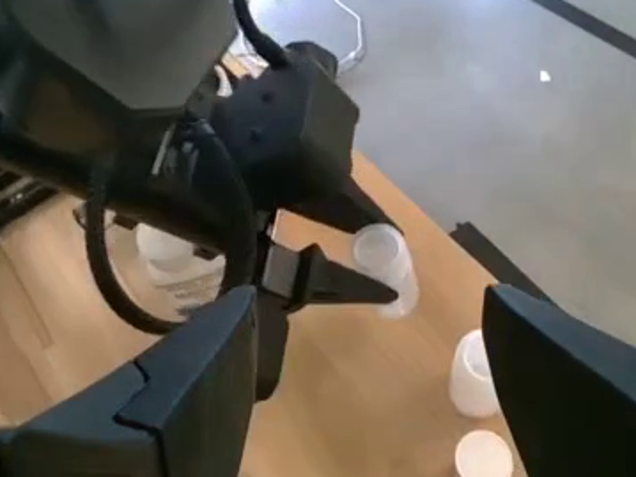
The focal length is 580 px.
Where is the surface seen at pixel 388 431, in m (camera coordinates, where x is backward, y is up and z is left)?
(-0.341, -0.112, -0.041)

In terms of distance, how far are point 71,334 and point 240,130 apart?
412 mm

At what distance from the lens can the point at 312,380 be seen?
36.3cm

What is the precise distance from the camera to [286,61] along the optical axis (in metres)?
0.250

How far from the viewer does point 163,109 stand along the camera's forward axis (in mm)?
161

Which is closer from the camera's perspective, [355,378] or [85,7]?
[85,7]

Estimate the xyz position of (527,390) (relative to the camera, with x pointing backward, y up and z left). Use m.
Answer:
(-0.089, -0.023, -0.032)

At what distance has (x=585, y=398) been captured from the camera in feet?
0.242

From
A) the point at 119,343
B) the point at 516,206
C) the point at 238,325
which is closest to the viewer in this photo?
the point at 238,325

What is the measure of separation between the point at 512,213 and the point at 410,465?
127.8cm

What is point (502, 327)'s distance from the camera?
0.319 ft

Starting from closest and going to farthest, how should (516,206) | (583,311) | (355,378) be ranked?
(355,378), (583,311), (516,206)

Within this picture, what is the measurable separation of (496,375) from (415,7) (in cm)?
207.2

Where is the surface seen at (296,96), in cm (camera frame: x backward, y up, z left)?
(-24.3, 6.1, 0.9)

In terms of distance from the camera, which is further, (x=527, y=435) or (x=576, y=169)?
(x=576, y=169)

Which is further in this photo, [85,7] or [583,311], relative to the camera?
[583,311]

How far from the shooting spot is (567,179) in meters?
1.537

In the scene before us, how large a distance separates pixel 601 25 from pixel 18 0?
79.86 inches

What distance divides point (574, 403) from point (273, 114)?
0.630 ft

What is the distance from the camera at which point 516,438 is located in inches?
3.71

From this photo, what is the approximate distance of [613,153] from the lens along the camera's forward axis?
155.9cm

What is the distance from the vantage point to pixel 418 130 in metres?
1.693

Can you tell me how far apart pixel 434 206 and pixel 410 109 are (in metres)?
0.362
